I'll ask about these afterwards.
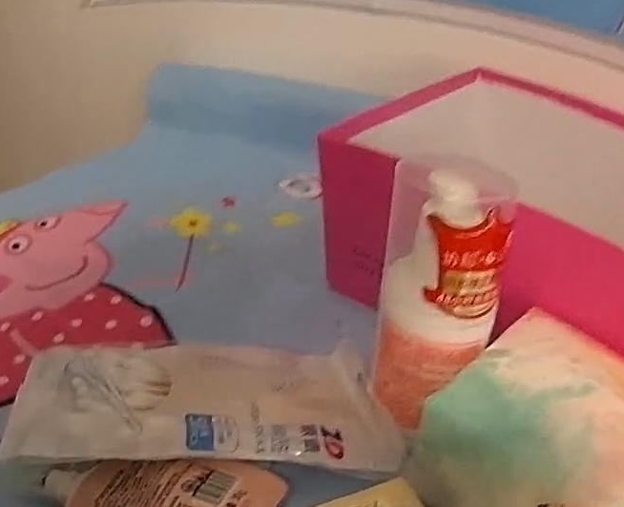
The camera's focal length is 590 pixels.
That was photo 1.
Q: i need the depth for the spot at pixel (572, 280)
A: 22.2 centimeters
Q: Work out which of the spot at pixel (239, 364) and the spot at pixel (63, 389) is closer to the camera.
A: The spot at pixel (63, 389)
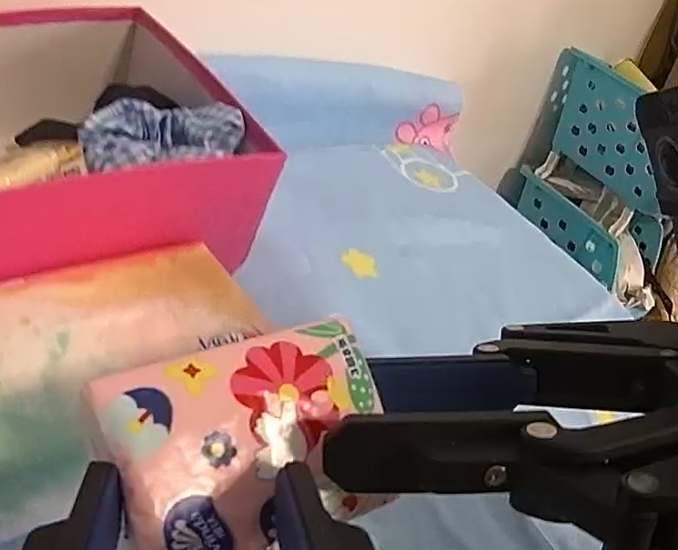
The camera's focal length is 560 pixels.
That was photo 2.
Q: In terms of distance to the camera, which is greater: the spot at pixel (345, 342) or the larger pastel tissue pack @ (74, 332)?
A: The larger pastel tissue pack @ (74, 332)
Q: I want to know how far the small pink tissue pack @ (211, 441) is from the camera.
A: 11.5 centimeters
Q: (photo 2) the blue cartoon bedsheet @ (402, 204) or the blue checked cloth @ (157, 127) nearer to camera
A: The blue checked cloth
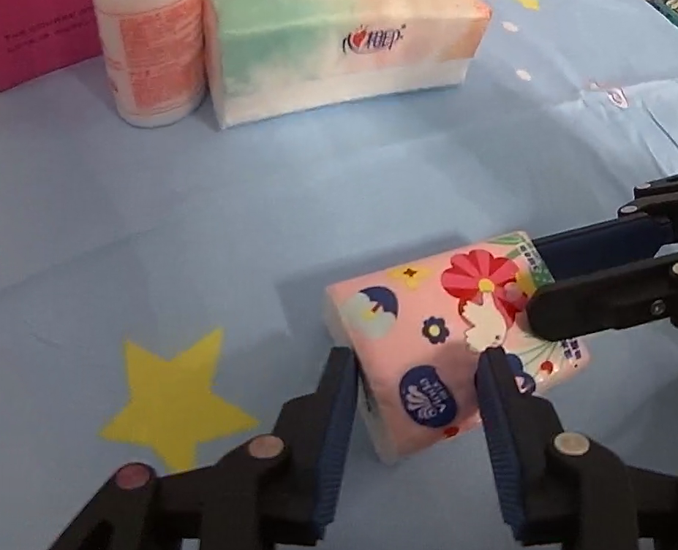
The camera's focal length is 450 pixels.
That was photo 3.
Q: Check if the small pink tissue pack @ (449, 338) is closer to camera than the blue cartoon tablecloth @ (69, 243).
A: Yes
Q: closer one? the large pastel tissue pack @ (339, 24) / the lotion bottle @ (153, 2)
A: The lotion bottle
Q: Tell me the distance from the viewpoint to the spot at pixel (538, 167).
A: 19.7 centimeters
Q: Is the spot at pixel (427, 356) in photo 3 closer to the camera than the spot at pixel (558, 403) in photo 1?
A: Yes
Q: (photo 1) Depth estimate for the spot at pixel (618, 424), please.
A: 17.4 centimeters
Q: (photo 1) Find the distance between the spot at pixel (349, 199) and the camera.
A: 29.7 centimeters
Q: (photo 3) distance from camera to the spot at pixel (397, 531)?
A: 12.1 centimeters
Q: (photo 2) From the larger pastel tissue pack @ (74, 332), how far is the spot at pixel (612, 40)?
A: 100.1 centimeters
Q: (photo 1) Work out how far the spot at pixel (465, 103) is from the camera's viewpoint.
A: 38.8 centimeters
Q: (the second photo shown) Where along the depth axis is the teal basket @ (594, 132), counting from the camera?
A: 78.5 centimeters
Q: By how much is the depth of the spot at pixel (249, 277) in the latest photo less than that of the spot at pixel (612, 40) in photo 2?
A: 69.7 centimeters
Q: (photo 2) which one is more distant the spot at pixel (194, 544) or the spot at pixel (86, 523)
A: The spot at pixel (194, 544)
